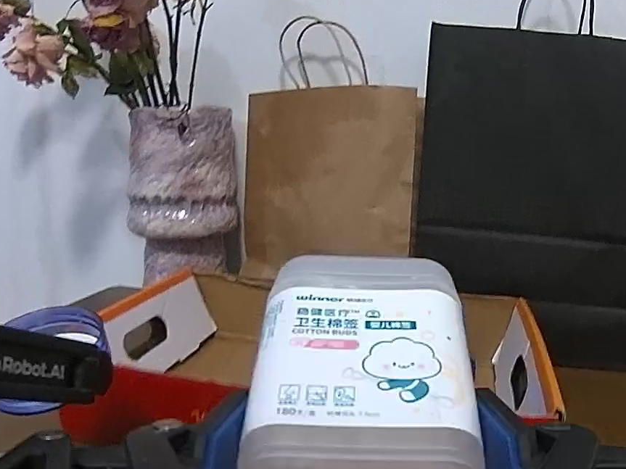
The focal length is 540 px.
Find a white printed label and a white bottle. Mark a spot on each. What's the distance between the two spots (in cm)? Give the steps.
White printed label: pixel (351, 357), depth: about 13.5 cm
White bottle: pixel (363, 435), depth: about 11.5 cm
Difference in the image plane: about 1.5 cm
Depth difference = 13.5 - 11.5 = 2.0 cm
Straight-line distance = sqrt(difference in the image plane^2 + depth difference^2) = sqrt(1.5^2 + 2.0^2) = 2.5 cm
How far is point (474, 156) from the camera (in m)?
0.50
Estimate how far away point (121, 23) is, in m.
0.45
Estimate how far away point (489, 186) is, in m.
0.50
